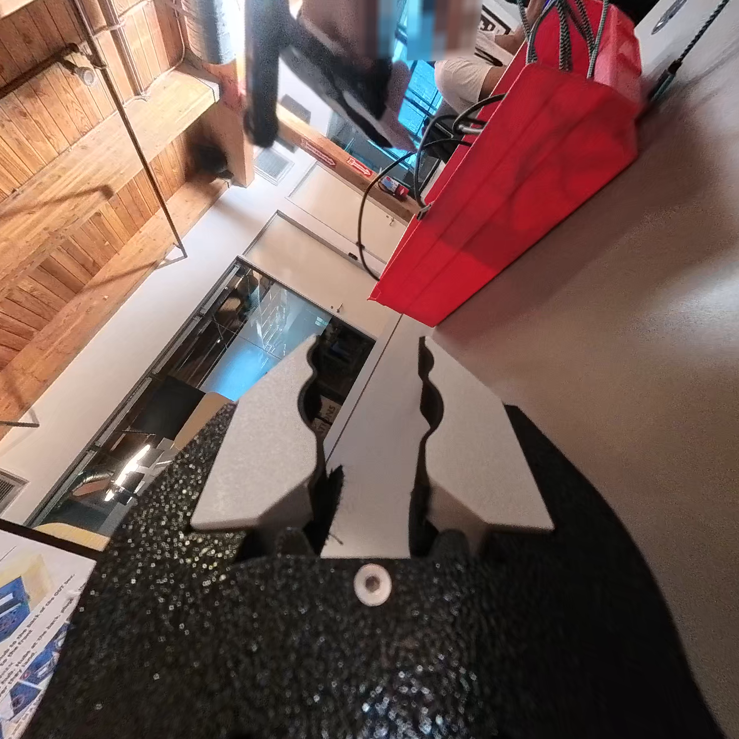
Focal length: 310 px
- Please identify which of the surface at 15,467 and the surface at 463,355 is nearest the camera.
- the surface at 463,355
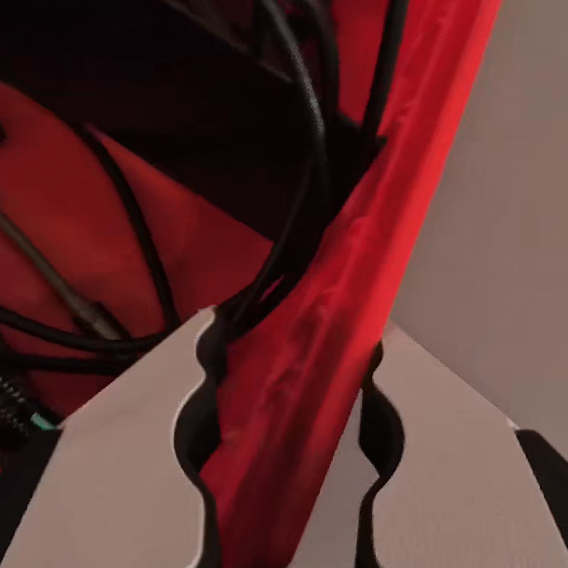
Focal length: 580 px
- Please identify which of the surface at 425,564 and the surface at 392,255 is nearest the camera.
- the surface at 425,564
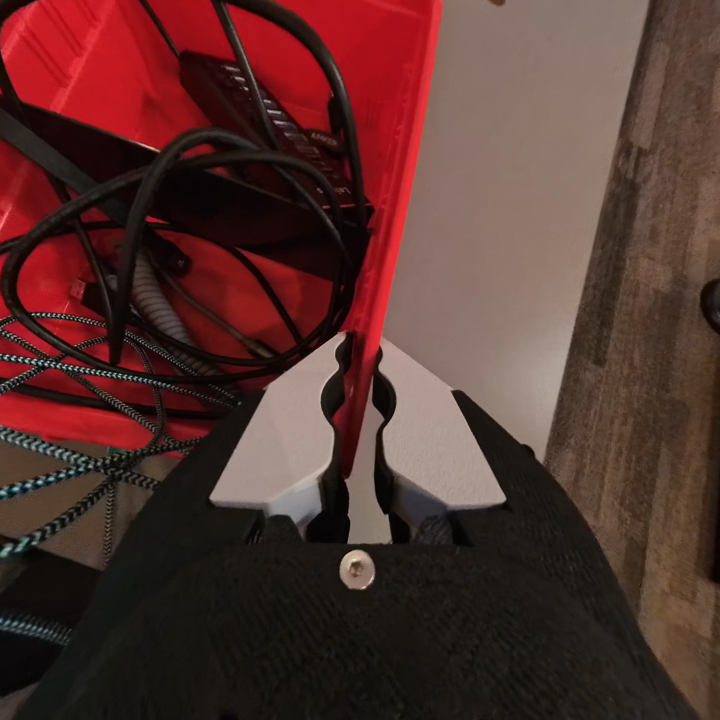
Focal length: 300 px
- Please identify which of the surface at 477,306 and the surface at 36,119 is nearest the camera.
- the surface at 36,119
